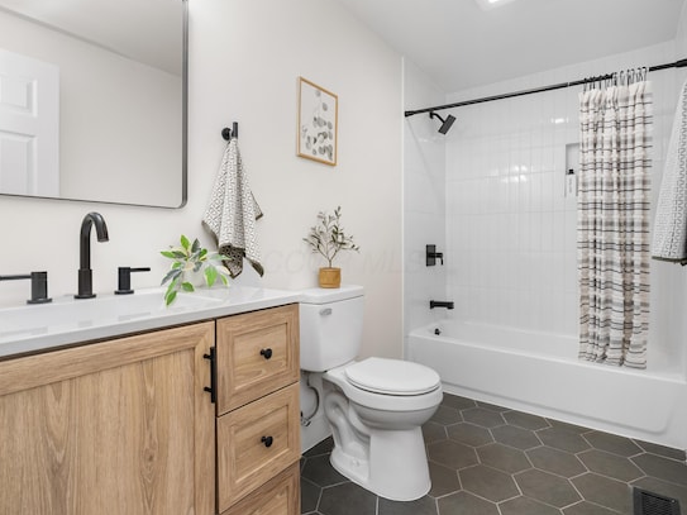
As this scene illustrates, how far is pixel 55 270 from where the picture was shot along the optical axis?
1144 millimetres

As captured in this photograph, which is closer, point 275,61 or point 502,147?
point 275,61

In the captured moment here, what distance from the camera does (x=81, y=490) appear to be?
0.77m

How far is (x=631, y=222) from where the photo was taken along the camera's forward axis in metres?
2.33

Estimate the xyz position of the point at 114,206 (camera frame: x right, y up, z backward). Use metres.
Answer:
(-0.75, 0.17, -1.29)

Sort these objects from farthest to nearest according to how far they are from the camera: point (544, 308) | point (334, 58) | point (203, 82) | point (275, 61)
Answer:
point (544, 308), point (334, 58), point (275, 61), point (203, 82)

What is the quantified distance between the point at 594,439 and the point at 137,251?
8.14 ft

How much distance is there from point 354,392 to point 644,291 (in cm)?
184

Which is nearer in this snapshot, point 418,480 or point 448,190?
point 418,480

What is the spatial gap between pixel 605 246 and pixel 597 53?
1.46 m

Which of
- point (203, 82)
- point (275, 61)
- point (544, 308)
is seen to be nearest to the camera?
point (203, 82)

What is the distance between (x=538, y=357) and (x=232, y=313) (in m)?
2.15

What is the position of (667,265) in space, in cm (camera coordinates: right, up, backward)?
(215, -5, -261)

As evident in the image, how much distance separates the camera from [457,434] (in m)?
2.23

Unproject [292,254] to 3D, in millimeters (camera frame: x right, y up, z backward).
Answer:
(-255, 12, -1981)

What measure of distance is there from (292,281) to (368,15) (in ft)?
5.48

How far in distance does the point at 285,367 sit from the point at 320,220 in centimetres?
105

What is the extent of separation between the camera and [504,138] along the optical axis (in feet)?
10.8

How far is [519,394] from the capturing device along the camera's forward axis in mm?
2548

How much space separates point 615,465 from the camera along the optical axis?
1924 millimetres

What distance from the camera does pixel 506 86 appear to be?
10.7 ft

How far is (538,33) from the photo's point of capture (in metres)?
2.54

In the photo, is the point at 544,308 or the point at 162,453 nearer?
the point at 162,453
